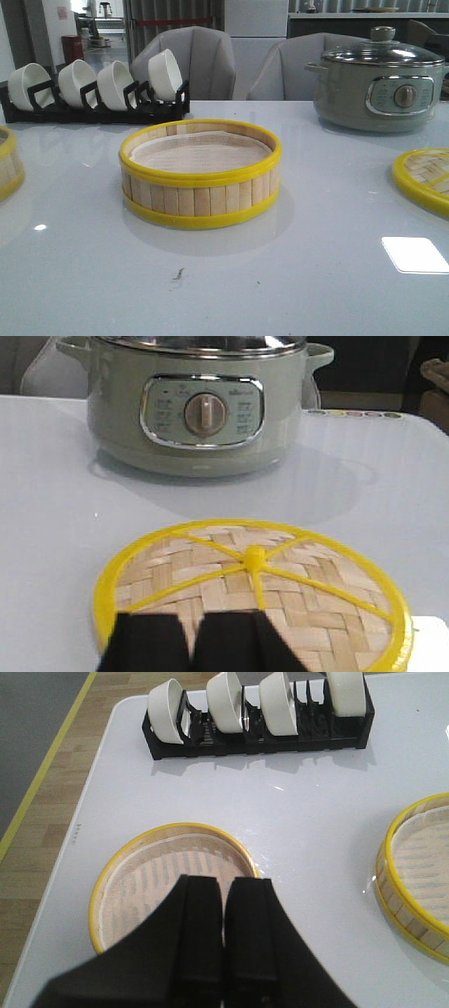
The flat woven lid at (284,583) and the point at (408,434): how much farther off is the second one? Roughly is fine. Answer: 44 centimetres
The point at (155,545) — depth? Roughly is fine. Answer: 46 centimetres
Which one is more in the foreground, the point at (345,512) or the point at (121,659)? Answer: the point at (121,659)
